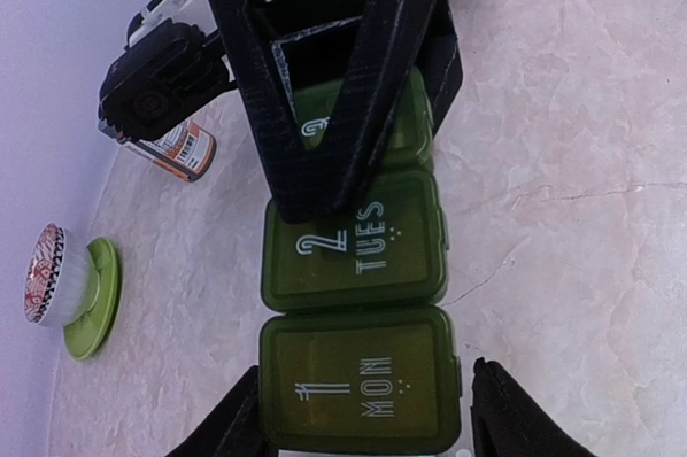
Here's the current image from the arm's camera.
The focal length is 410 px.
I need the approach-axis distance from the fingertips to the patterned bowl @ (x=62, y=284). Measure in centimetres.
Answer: 18.7
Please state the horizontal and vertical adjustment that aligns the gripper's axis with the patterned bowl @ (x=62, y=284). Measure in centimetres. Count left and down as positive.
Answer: (31.8, 15.2)
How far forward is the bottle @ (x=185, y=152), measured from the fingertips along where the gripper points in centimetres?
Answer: 26.0
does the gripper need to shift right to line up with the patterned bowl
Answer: no
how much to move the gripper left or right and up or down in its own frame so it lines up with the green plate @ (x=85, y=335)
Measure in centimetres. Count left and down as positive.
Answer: (32.6, 23.1)
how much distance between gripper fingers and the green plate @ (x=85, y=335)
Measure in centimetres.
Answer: 44.2
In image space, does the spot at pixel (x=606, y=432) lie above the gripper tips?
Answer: no
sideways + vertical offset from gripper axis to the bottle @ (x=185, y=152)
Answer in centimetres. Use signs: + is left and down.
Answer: (16.7, 4.0)
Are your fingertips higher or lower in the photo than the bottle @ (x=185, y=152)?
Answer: lower
